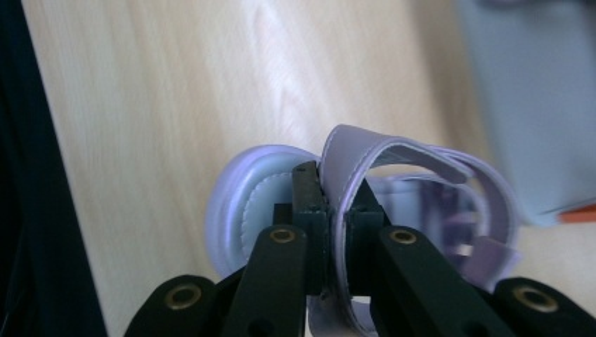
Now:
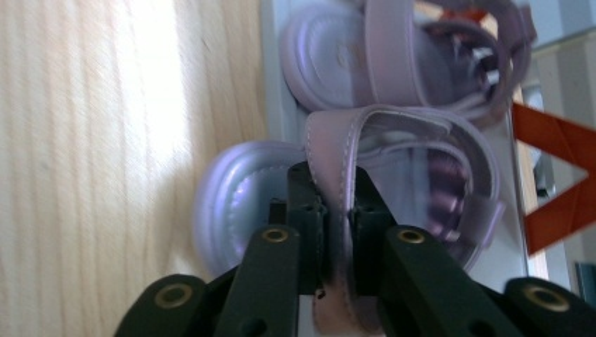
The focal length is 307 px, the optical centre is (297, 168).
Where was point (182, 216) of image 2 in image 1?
[425, 82]
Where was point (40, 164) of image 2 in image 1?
[362, 60]
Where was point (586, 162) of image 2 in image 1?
out of view
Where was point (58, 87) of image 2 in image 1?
[360, 22]
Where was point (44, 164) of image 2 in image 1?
[363, 60]
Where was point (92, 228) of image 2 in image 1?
[387, 89]
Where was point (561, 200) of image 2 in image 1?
out of view
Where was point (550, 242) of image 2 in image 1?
out of view
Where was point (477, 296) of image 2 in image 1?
on the gripper
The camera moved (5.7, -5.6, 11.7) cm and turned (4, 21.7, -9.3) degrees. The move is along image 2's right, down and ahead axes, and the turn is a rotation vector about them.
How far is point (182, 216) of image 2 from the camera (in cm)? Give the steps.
Same point in image 1: (425, 82)
Lens distortion: small
With the camera's turn undone = (425, 82) rotated by (-4, -21.7, 9.3) degrees = (311, 122)
Shift in x = 311 - 182 = 129 px
Pixels from centre = 311 - 297 = 14 px
Depth = (focal length * move right - pixels from centre * move ahead) / shift = (307 * 5.7 - 14 * 11.7) / 129 = (1749.9 - 163.8) / 129 = 1586.1 / 129 = 12.3 cm
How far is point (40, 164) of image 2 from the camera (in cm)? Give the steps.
Same point in image 1: (362, 60)
Lens distortion: small
With the camera's turn undone = (362, 60) rotated by (-4, -21.7, 9.3) degrees = (259, 87)
Shift in x = 259 - 40 = 219 px
Pixels from centre = 259 - 297 = -38 px
Depth = (focal length * move right - pixels from centre * move ahead) / shift = (307 * 5.7 - (-38) * 11.7) / 219 = (1749.9 - (-444.6)) / 219 = 2194.5 / 219 = 10.0 cm
